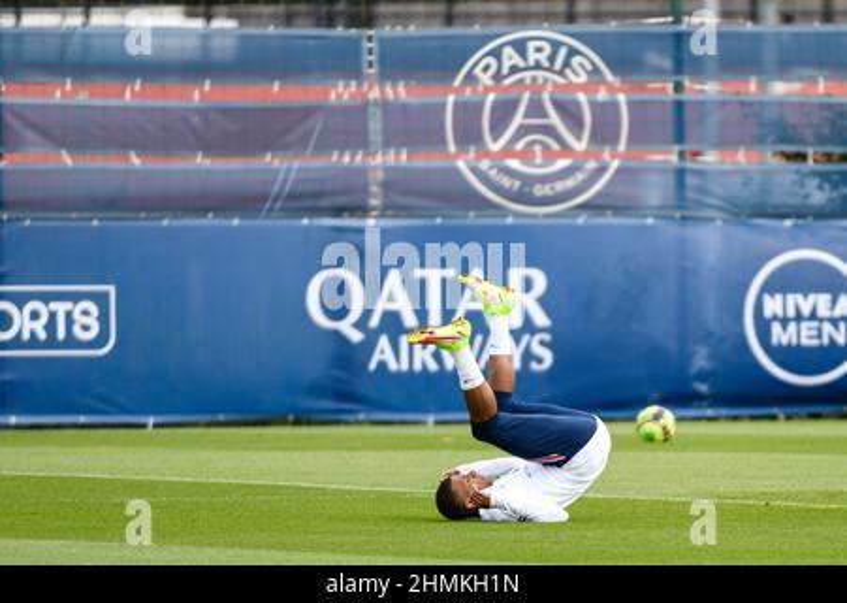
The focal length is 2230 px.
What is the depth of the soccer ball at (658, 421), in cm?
1843.8
